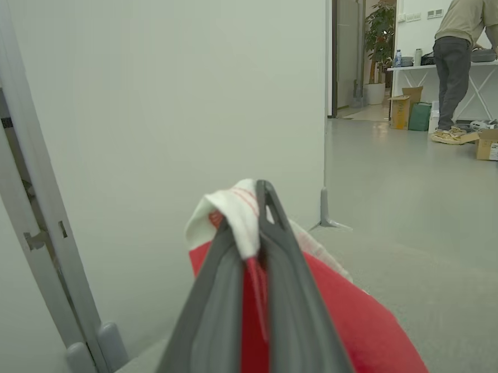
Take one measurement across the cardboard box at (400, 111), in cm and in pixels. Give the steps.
True size ~ 37.9 cm
Edge pixels: (400, 96), (400, 129)
Size in pixels = 129 - 96 = 33 px
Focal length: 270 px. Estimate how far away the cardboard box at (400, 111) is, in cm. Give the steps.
Depth = focal length * true size / size in pixels = 270 * 37.9 / 33 = 310.1 cm
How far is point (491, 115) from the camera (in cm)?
279.9
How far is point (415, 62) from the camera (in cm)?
303.6
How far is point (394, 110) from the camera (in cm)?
316.6
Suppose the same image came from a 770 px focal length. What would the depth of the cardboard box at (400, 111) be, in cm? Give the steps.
Depth = focal length * true size / size in pixels = 770 * 37.9 / 33 = 884.3 cm
